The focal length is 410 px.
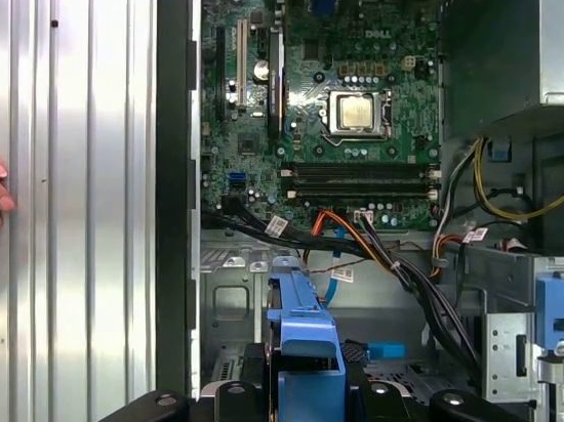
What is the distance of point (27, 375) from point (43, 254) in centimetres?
12.7

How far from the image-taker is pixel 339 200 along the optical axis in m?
0.41

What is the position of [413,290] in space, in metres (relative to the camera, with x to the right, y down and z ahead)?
(0.116, 0.070, 0.359)

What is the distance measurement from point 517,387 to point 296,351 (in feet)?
0.77

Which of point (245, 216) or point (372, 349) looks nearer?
point (372, 349)

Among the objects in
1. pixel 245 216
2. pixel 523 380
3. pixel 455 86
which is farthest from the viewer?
pixel 455 86

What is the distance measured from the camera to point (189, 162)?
10.10 inches

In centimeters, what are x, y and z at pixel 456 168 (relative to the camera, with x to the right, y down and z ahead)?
(18.0, -4.4, 41.9)

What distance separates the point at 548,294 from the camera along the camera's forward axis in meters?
0.27

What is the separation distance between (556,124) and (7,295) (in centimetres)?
54.8

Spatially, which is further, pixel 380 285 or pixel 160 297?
pixel 380 285

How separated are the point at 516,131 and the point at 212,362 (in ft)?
1.23

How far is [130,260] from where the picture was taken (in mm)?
422

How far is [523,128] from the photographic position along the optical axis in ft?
1.20

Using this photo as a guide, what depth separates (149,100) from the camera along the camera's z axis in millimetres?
425

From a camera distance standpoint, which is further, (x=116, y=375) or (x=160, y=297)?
(x=116, y=375)

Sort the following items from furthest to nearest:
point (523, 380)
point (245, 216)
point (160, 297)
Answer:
point (245, 216), point (523, 380), point (160, 297)

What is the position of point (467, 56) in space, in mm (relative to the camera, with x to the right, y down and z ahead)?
(176, -147, 386)

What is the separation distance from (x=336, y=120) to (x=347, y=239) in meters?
0.12

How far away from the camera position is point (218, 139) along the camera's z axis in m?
0.41

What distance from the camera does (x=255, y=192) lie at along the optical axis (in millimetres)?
411

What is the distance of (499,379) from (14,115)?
500 millimetres

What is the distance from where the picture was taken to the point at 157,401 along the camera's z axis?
0.10 metres
